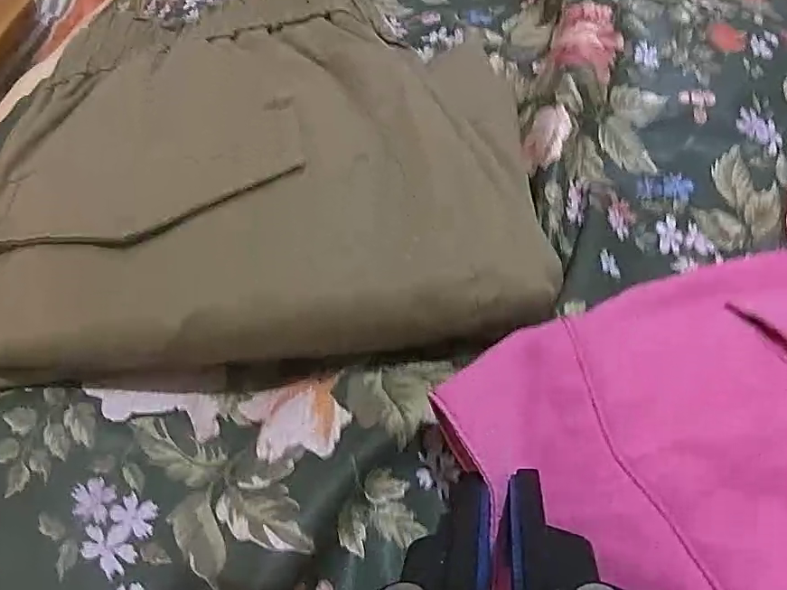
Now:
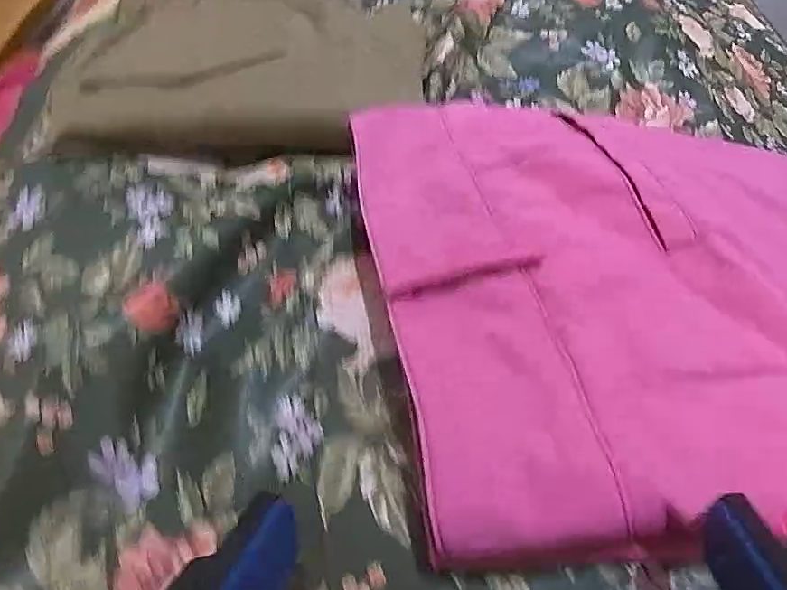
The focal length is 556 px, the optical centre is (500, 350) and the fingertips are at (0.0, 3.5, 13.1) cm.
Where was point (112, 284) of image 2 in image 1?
out of view
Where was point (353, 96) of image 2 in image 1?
[429, 241]
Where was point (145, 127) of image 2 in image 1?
[86, 345]
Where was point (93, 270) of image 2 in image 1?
out of view
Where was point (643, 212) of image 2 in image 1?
out of view
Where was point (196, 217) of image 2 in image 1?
[199, 538]
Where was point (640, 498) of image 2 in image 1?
out of view
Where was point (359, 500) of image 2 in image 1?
out of view
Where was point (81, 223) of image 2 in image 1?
[14, 569]
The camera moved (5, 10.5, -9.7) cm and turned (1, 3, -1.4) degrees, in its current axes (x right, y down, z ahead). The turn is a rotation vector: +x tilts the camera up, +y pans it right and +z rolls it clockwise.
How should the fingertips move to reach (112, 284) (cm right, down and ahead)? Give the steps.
In image 1: out of view, so can't triangulate
Estimated depth: about 17.1 cm
Right of the camera: about -14.6 cm
Down from the camera: about -2.5 cm
Offset = (right, down, depth) - fingertips = (-14.6, -2.5, 17.1) - (0.0, 3.5, 13.1) = (-14.6, -6.0, 4.0) cm
Would the fingertips close on that exact spot? no
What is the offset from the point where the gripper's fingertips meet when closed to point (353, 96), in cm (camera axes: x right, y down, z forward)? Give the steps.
In image 1: (429, 241)
Lens distortion: too large to triangulate
Estimated depth: about 26.1 cm
Right of the camera: about -7.7 cm
Down from the camera: about -13.3 cm
Offset = (right, down, depth) - fingertips = (-7.7, -13.3, 26.1) - (0.0, 3.5, 13.1) = (-7.7, -16.8, 13.0) cm
Would the fingertips close on that exact spot? no
